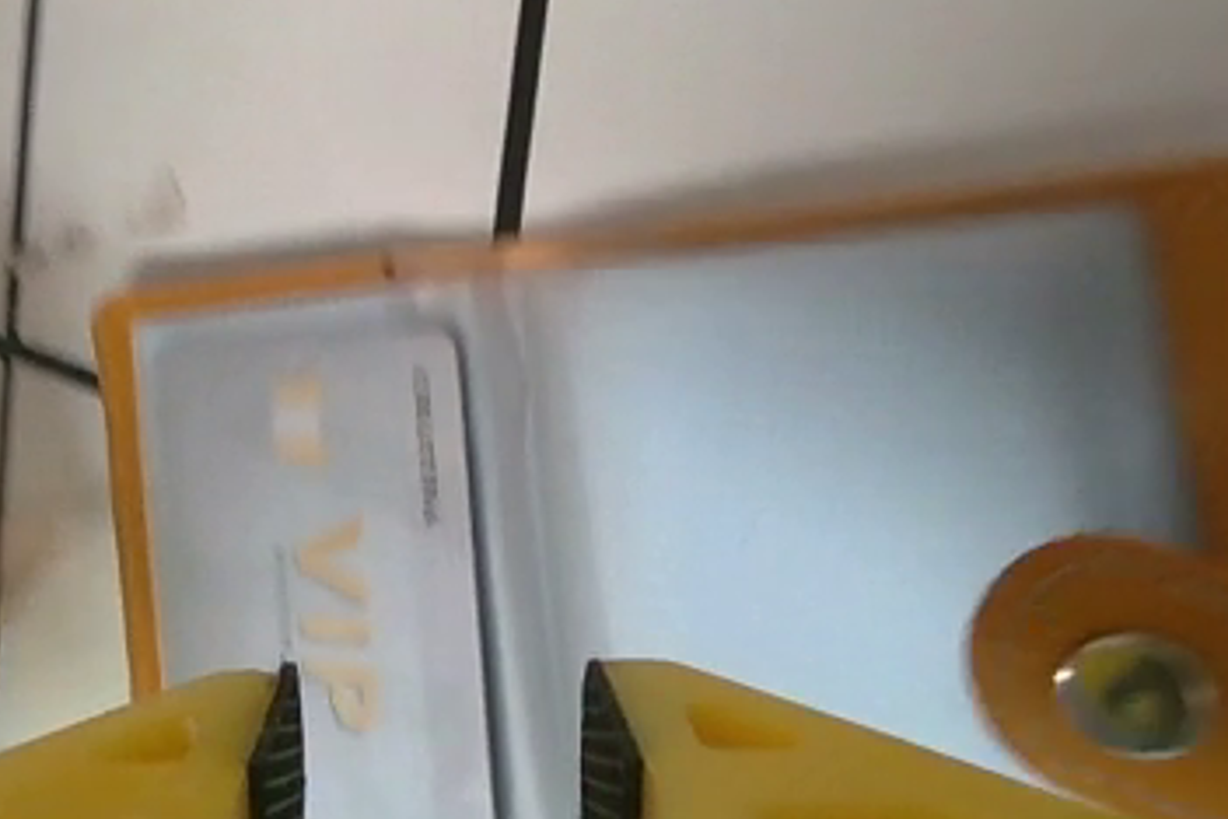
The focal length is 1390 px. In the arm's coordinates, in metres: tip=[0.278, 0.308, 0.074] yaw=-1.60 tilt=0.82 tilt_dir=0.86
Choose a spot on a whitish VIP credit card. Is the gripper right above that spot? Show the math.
Whitish VIP credit card: pixel (309, 456)
Where the gripper would land: (847, 555)
Gap right in the picture ≈ -0.076 m
Gap up in the picture ≈ 0.005 m
Picture right, in the arm's axes = (cos(yaw), sin(yaw)) = (cos(-1.60), sin(-1.60)) = (-0.029, -1.000)
Picture up, in the arm's axes = (-sin(yaw), cos(yaw)) = (1.000, -0.029)
Move = gap right × picture right + gap up × picture up = -0.076 × (-0.029, -1.000) + 0.005 × (1.000, -0.029) = (0.007, 0.076) m
New position = tip + move = (0.278, 0.308) + (0.007, 0.076) = (0.285, 0.384) m
Length of the move = √(0.007² + 0.076²) = 0.076 m
Lined up (within 0.02 m)? 0.076 ≥ 0.02, so no
